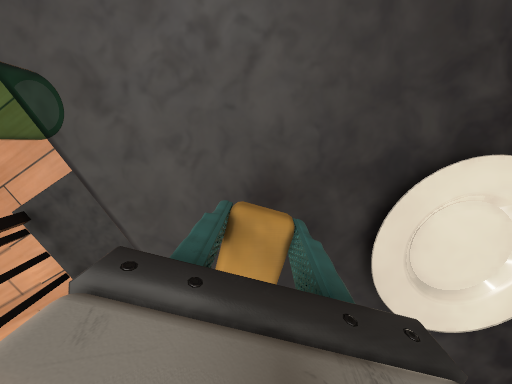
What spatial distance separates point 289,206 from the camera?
0.241 meters

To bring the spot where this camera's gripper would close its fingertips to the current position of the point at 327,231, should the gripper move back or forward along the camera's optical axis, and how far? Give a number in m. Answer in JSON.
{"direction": "forward", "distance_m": 0.063}

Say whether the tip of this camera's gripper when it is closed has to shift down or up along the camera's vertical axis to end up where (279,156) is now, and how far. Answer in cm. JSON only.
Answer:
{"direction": "up", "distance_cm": 6.6}

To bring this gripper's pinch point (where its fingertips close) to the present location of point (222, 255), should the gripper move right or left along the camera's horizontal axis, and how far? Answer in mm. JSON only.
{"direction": "left", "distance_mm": 30}

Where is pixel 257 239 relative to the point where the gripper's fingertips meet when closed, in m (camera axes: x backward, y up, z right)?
(0.029, -0.009, -0.002)

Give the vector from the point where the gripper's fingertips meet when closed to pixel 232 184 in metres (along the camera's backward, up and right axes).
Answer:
(-0.052, 0.036, -0.030)

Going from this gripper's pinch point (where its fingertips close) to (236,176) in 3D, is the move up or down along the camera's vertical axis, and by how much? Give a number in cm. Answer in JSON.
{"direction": "up", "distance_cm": 4.5}

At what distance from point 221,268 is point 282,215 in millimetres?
65

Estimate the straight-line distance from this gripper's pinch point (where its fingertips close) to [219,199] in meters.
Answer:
0.076

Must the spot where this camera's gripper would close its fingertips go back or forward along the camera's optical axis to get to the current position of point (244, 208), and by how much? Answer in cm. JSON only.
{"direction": "back", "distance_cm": 2.7}

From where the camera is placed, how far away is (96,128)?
0.737 ft

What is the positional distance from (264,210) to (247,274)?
5.3 centimetres

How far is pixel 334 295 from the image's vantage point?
9.1 centimetres

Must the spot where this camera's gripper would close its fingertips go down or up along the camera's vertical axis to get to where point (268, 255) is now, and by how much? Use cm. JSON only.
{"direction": "down", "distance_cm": 2.2}

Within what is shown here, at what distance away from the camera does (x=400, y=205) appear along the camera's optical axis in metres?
0.218

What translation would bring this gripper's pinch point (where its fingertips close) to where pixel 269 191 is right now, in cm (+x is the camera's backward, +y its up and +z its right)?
(-5.3, 2.8, 1.2)

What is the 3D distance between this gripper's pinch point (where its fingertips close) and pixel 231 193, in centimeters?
6.8

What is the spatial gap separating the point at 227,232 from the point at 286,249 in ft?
0.156

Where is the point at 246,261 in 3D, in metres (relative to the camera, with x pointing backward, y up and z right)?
(-0.160, -0.054, -0.007)

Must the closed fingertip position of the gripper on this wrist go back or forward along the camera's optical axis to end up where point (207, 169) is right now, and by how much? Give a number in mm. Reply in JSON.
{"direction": "forward", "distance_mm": 49}
